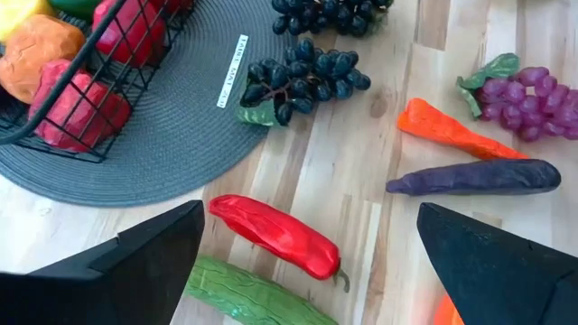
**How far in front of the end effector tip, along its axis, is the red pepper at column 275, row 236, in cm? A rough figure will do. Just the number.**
12

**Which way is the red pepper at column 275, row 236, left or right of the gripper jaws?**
left

